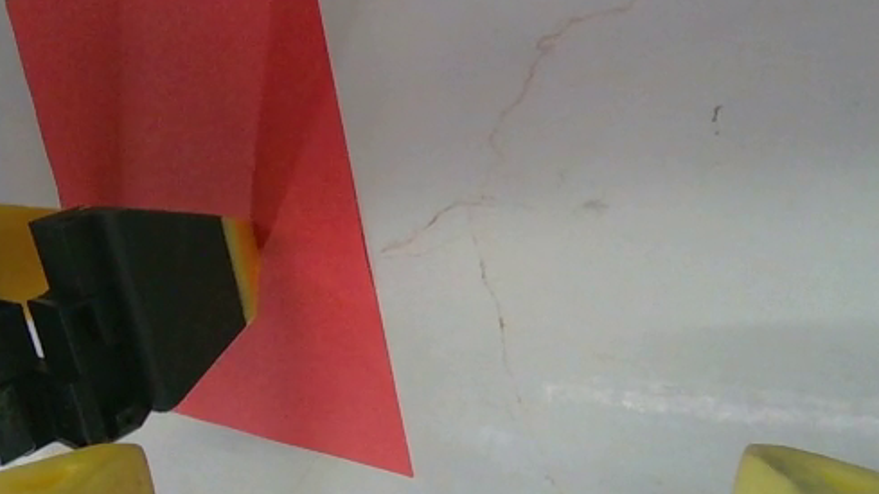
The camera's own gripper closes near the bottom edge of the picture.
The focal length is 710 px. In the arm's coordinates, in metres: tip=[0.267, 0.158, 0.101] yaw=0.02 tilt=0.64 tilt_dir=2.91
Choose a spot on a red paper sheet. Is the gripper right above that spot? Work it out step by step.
Red paper sheet: pixel (175, 56)
Going straight down, the gripper lands at: (671, 278)
Gap right in the picture ≈ -0.183 m
Gap up in the picture ≈ 0.041 m
Picture right, in the arm's axes = (cos(yaw), sin(yaw)) = (cos(0.02), sin(0.02)) = (1.000, 0.020)
Picture up, in the arm's axes = (-sin(yaw), cos(yaw)) = (-0.020, 1.000)
Move = gap right × picture right + gap up × picture up = -0.183 × (1.000, 0.020) + 0.041 × (-0.020, 1.000) = (-0.184, 0.037) m
Target = tip + move = (0.267, 0.158) + (-0.184, 0.037) = (0.083, 0.195) m
Distance to move = √((-0.184)² + 0.037²) = 0.188 m
Lined up (within 0.02 m)? 0.188 ≥ 0.02, so no
